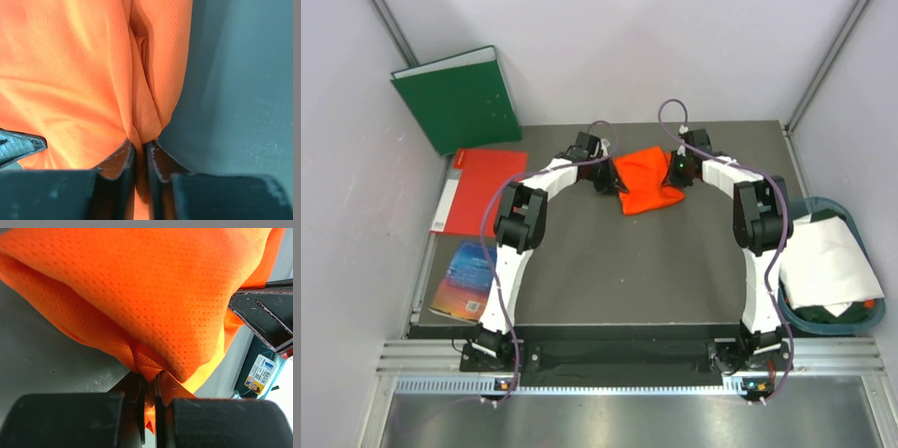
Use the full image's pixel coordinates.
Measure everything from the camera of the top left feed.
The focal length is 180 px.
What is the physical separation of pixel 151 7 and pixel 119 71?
4.1cm

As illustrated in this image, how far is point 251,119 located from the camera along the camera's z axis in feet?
0.38

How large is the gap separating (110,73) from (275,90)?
107 mm

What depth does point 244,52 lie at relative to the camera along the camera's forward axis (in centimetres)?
10.8

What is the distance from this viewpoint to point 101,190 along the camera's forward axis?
0.112ft

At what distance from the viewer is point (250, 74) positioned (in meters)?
0.11

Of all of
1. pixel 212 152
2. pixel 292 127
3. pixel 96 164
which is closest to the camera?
pixel 292 127

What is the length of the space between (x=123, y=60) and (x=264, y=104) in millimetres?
91

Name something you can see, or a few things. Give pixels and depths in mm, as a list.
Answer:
- orange cloth [91, 68]: 130 mm

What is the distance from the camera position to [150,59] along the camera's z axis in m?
0.11

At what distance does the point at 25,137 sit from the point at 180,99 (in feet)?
0.51

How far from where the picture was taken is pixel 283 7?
0.314ft

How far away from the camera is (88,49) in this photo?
126mm

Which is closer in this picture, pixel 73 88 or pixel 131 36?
pixel 131 36

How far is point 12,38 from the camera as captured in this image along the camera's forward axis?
0.464 ft

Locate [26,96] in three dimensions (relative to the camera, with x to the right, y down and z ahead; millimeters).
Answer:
(-104, -13, 154)

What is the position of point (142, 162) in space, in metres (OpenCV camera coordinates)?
(-0.003, 0.035, 0.121)

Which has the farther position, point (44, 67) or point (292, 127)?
point (44, 67)
